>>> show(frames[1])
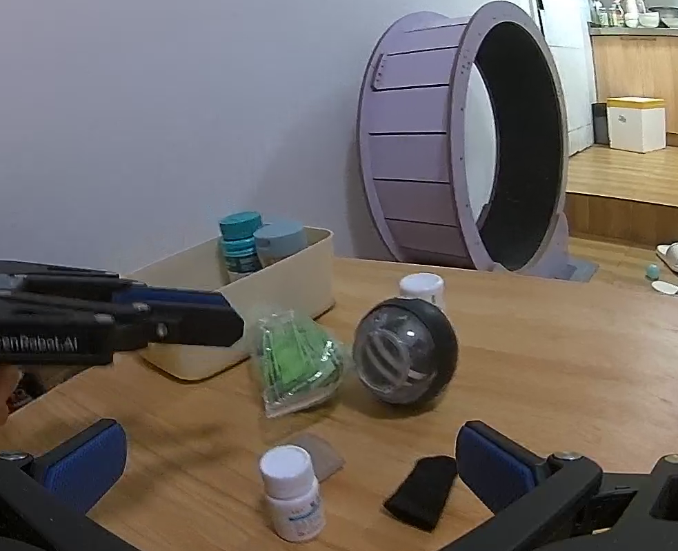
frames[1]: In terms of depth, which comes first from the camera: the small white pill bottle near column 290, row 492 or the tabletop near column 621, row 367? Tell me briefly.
That would be the small white pill bottle.

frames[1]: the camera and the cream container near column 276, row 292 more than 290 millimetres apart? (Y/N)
Y

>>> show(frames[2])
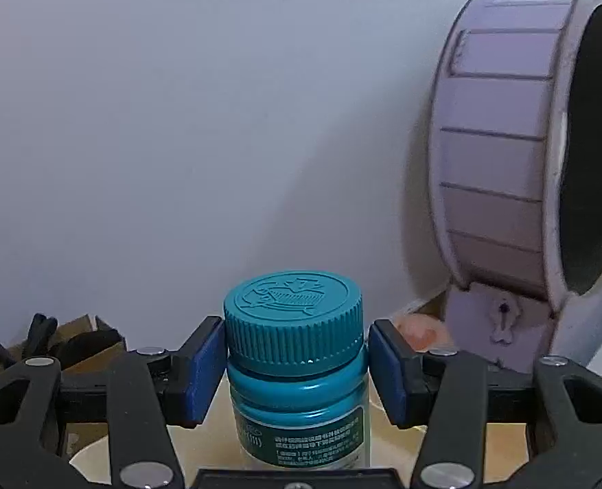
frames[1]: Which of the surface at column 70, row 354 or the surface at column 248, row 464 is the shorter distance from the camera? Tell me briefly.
The surface at column 70, row 354 is closest.

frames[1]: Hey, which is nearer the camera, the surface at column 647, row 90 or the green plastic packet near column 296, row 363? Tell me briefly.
the green plastic packet near column 296, row 363

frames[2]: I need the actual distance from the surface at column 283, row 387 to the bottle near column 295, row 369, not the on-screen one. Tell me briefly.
About 7 millimetres, straight-line.

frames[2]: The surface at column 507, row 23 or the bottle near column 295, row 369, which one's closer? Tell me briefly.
That's the bottle near column 295, row 369.

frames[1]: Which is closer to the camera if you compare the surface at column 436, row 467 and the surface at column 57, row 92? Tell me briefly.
I'd say the surface at column 436, row 467.

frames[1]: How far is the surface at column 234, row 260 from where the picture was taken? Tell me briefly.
The depth is 508 millimetres.

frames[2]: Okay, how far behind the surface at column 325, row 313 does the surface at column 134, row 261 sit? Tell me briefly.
677 millimetres.

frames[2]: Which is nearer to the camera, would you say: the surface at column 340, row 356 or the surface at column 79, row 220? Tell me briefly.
That's the surface at column 340, row 356.

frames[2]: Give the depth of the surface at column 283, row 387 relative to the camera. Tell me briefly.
The camera is 127 millimetres from the surface at column 283, row 387.

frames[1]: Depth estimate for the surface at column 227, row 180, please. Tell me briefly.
It's 1145 millimetres away.

